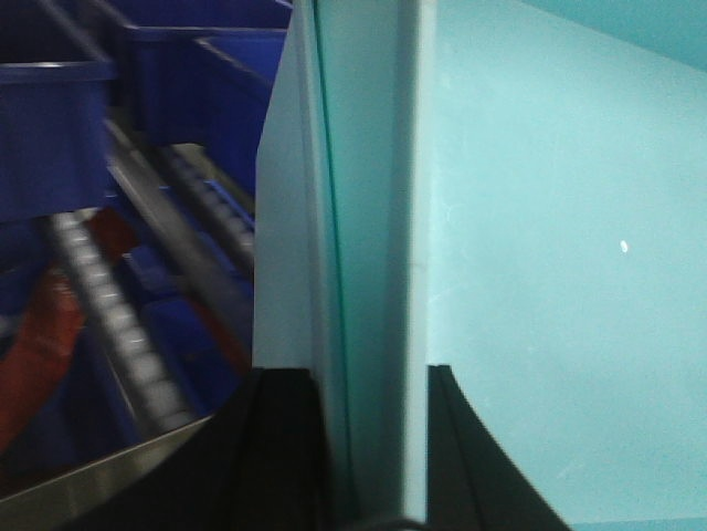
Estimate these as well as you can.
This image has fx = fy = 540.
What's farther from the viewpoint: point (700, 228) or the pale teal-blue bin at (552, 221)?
point (700, 228)
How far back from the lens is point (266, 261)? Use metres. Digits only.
0.234
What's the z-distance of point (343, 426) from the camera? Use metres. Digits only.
0.099
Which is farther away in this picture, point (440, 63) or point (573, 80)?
point (573, 80)
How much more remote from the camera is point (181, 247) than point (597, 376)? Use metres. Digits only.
0.411
